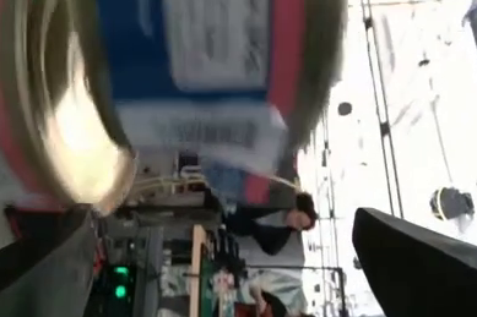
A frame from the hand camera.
In its own frame, the gripper should go toward the can at pixel (211, 36) by 0.008 metres to the left and 0.051 metres up.
